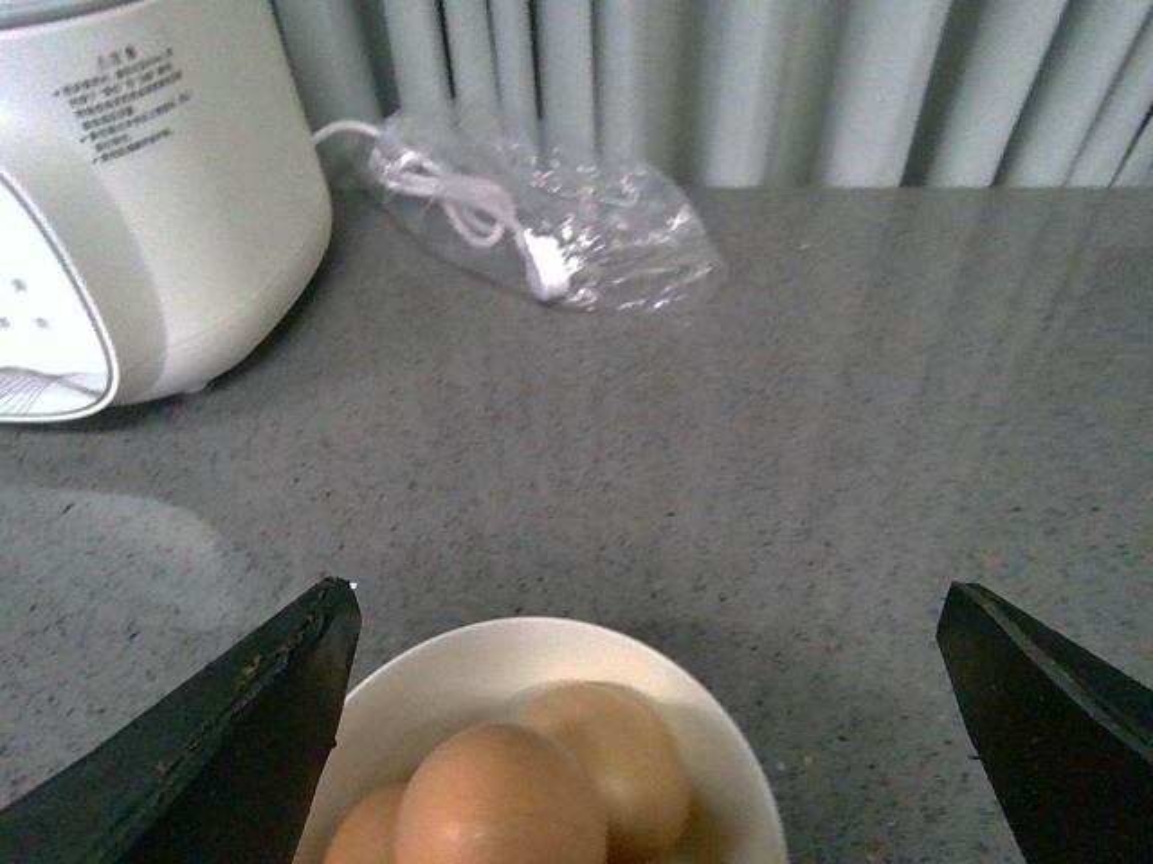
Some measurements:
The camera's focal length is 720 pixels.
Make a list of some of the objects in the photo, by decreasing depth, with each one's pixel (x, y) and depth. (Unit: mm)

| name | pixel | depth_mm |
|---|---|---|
| white power cord | [481, 211] | 434 |
| clear plastic bag | [561, 227] | 385 |
| white rice cooker | [164, 197] | 276 |
| white bowl | [449, 683] | 196 |
| brown egg | [624, 744] | 177 |
| brown egg | [490, 792] | 131 |

